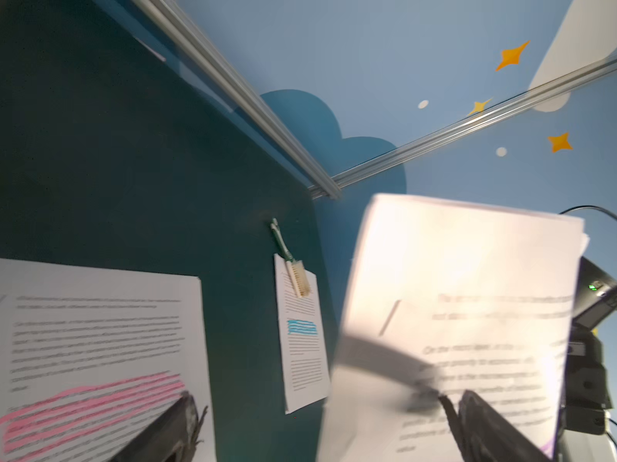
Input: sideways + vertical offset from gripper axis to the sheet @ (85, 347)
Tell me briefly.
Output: Move the gripper 0.219m to the left and 0.088m down.
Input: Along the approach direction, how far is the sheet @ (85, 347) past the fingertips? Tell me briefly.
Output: Still 0.110m.
